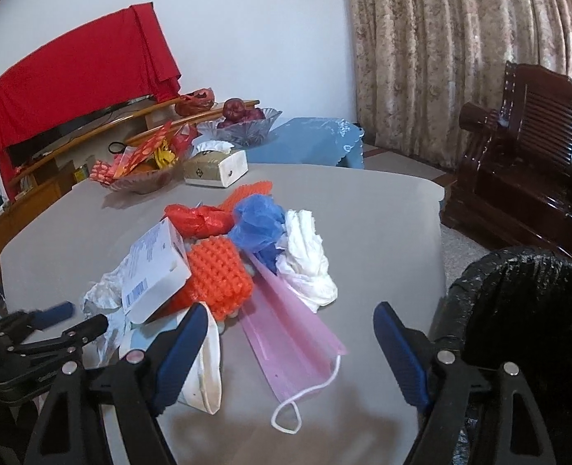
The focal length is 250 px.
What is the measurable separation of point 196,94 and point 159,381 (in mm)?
1584

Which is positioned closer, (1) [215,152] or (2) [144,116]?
(1) [215,152]

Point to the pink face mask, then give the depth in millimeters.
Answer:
(290, 334), 202 millimeters

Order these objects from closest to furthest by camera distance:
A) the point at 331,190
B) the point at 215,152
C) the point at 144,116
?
the point at 331,190, the point at 215,152, the point at 144,116

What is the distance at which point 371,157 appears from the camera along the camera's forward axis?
1.954 meters

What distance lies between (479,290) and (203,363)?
0.243m

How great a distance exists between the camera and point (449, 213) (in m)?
1.063

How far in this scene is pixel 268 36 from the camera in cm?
156.9

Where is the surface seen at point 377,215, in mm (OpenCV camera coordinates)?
(130, -25, 344)

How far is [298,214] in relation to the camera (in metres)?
0.236

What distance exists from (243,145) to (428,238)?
56.4 cm

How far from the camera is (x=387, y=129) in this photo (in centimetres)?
202.2

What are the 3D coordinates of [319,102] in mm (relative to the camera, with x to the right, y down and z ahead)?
(303, -1214, 2129)

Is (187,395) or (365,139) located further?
(365,139)

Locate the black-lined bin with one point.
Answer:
(538, 322)

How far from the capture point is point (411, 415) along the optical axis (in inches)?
5.07

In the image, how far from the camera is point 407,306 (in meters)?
0.212

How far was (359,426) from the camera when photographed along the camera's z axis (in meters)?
0.132

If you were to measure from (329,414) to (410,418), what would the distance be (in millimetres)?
60
